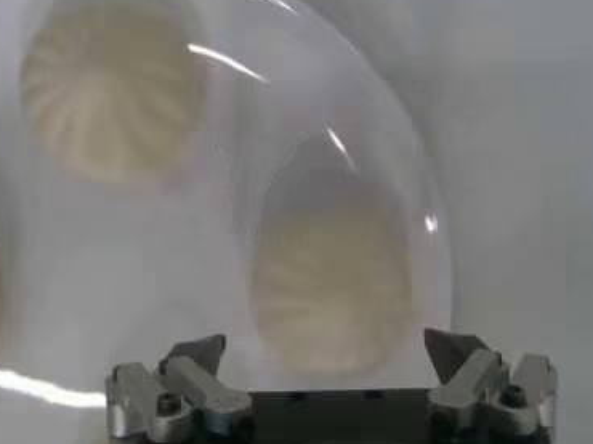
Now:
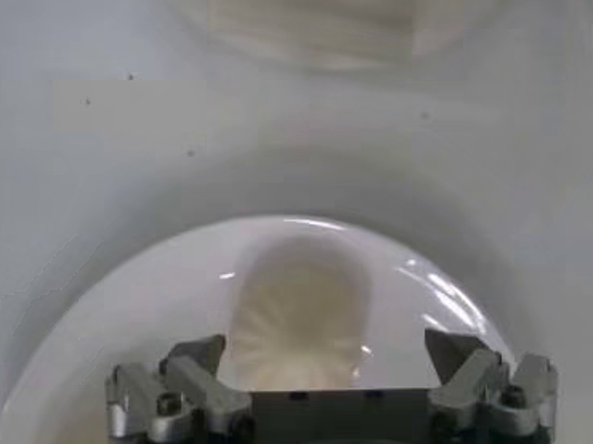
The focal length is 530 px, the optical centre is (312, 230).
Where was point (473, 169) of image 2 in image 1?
out of view
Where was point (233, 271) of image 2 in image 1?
[21, 26]
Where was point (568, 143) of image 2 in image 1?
out of view
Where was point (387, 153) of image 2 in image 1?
out of view
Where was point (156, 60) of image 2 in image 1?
out of view
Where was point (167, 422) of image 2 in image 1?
on the gripper
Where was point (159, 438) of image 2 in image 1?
on the gripper
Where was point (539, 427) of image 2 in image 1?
on the gripper
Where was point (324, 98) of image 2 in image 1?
out of view
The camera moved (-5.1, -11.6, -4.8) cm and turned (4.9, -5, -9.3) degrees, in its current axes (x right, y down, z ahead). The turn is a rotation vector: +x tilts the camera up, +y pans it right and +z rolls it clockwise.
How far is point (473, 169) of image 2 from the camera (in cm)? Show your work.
Same point in image 1: out of view, so can't triangulate
Depth by eye ≈ 34.8 cm
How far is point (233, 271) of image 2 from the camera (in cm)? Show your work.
Same point in image 1: (21, 26)
Lens distortion: small
With the camera's turn undone = (21, 26) rotated by (-4.9, 5, 9.3) degrees = (116, 46)
Parallax in y = 46 − 271 = -225 px
Pixels from centre = 46 − 230 = -184 px
Depth = (focal length × move down − pixels from centre × move ahead) ÷ parallax = (530 × (-11.6) − (-184) × (-4.8)) ÷ (-225) = (-6148 − 883.2) ÷ (-225) = -7031.2 ÷ (-225) = 31.2 cm
